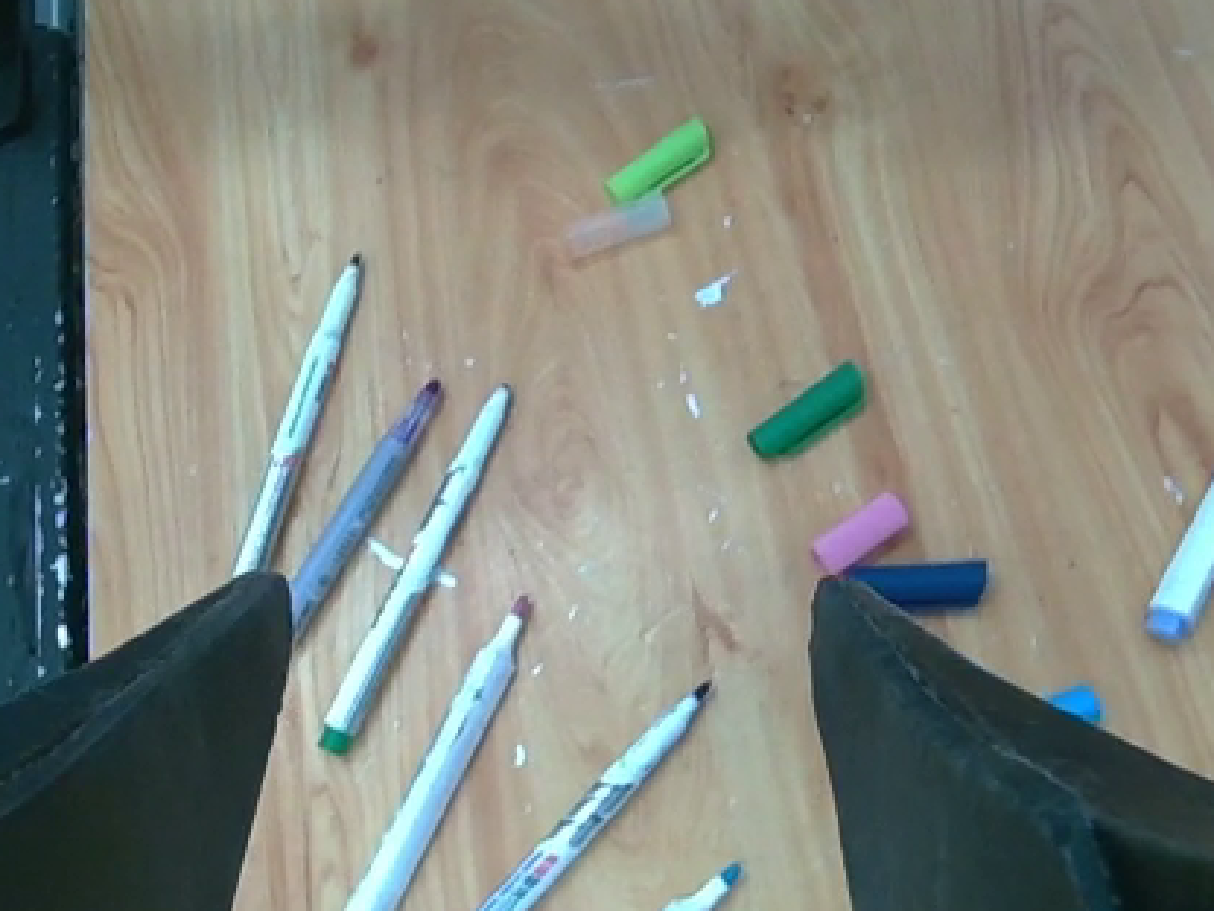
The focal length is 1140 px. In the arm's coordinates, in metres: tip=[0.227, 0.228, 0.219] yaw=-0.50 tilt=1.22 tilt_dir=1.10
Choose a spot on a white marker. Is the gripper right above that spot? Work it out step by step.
White marker: at (503, 909)
Spot straight below the gripper: (624, 757)
Error right in the picture ≈ -0.035 m
Error up in the picture ≈ -0.042 m
Picture right, in the arm's axes = (cos(yaw), sin(yaw)) = (cos(-0.50), sin(-0.50)) = (0.878, -0.479)
Picture up, in the arm's axes = (-sin(yaw), cos(yaw)) = (0.479, 0.878)
Move = error right * picture right + error up * picture up = -0.035 * (0.878, -0.479) + (-0.042) * (0.479, 0.878) = (-0.051, -0.020) m
Target = tip + move = (0.227, 0.228) + (-0.051, -0.020) = (0.176, 0.208) m
Length of the move = sqrt((-0.051)^2 + (-0.020)^2) = 0.055 m
Lined up (within 0.02 m)? 0.055 >= 0.02, so no
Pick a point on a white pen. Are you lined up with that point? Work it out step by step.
White pen: at (1177, 602)
Spot straight below the gripper: (624, 757)
Error right in the picture ≈ 0.163 m
Error up in the picture ≈ 0.042 m
Picture right, in the arm's axes = (cos(yaw), sin(yaw)) = (cos(-0.50), sin(-0.50)) = (0.878, -0.479)
Picture up, in the arm's axes = (-sin(yaw), cos(yaw)) = (0.479, 0.878)
Move = error right * picture right + error up * picture up = 0.163 * (0.878, -0.479) + 0.042 * (0.479, 0.878) = (0.163, -0.041) m
Target = tip + move = (0.227, 0.228) + (0.163, -0.041) = (0.390, 0.187) m
Length of the move = sqrt(0.163^2 + (-0.041)^2) = 0.168 m
Lined up (within 0.02 m)? 0.168 >= 0.02, so no
